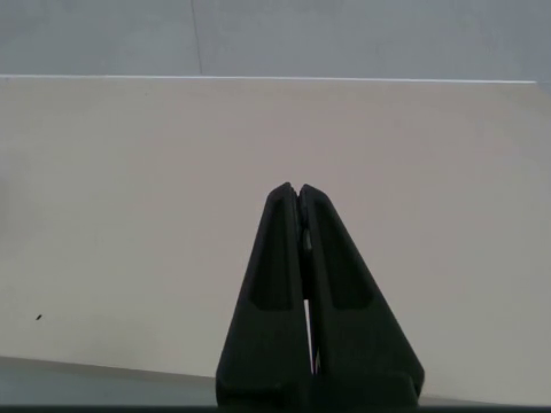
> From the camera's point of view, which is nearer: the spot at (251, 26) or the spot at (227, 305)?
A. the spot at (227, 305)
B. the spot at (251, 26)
A
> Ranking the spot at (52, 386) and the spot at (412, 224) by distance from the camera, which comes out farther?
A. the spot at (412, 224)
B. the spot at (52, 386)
A
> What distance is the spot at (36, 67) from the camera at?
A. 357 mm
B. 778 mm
B
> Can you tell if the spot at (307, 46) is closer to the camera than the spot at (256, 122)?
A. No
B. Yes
A
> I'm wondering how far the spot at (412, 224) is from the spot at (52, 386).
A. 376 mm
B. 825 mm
A
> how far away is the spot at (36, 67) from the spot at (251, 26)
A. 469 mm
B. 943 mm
A
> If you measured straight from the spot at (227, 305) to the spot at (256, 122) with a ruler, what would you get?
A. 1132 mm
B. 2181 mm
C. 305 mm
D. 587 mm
C
